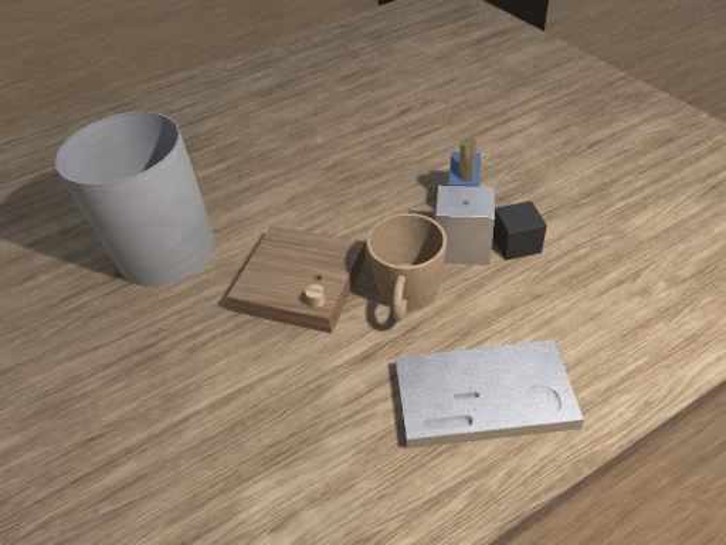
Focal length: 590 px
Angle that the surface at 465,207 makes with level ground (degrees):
1
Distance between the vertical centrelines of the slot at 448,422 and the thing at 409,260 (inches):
7.6
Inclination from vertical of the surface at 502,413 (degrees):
90
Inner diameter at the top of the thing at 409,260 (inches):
3.2
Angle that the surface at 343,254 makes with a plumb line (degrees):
90
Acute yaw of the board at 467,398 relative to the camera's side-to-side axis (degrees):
5
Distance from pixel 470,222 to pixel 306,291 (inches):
8.0
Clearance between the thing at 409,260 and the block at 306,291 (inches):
1.0
